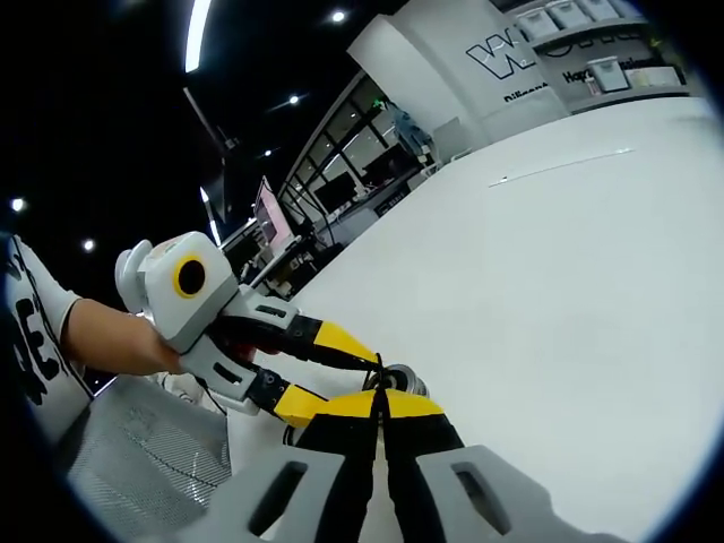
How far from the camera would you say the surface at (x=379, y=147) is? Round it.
327 centimetres

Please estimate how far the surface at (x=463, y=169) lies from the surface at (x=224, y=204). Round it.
85 centimetres

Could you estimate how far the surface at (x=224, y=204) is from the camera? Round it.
74 centimetres

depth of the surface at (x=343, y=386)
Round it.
20 centimetres

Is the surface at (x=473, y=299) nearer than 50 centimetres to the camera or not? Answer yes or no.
yes

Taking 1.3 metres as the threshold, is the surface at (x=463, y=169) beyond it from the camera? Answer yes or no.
no

